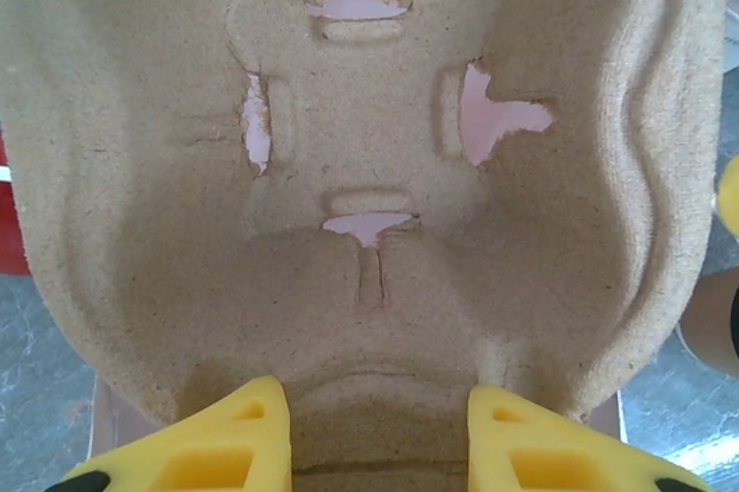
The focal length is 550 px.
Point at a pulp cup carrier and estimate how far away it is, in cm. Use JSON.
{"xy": [352, 85], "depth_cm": 11.0}
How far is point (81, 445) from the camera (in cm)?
36.4
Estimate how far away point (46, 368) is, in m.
0.372
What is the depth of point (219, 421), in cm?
7.7
